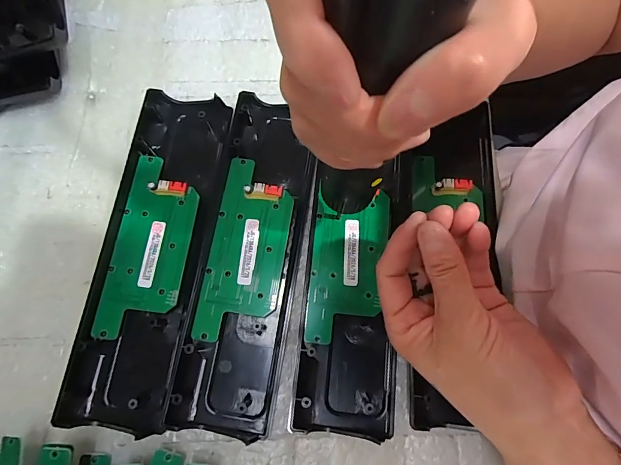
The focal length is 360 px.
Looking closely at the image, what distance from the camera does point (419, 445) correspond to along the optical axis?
241 mm

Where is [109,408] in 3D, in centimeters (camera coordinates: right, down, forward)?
(-13.4, 11.8, 24.0)

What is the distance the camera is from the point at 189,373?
24.3cm

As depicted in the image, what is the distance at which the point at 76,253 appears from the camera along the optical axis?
10.82 inches

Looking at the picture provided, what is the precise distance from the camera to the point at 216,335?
25.0 centimetres

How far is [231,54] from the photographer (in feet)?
1.049

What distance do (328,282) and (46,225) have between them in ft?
0.738

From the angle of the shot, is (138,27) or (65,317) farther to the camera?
(138,27)

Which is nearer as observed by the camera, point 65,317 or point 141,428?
point 141,428

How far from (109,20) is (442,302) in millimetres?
372

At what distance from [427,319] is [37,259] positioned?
285mm

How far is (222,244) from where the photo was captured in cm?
26.6

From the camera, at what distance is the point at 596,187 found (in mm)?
169

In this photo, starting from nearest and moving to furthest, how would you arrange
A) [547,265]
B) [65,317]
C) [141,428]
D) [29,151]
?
[547,265]
[141,428]
[65,317]
[29,151]

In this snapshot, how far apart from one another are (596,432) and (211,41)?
0.380m

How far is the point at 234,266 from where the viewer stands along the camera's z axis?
0.261 metres

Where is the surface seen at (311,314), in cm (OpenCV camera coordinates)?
(0.1, 5.7, 24.9)

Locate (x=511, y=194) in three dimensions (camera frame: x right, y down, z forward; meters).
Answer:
(0.150, -0.028, 0.267)

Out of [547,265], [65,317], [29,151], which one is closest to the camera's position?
[547,265]

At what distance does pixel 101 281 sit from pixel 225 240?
0.093 metres

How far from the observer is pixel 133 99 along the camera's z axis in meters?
0.308

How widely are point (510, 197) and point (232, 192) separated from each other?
0.209 meters

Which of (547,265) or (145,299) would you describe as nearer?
(547,265)
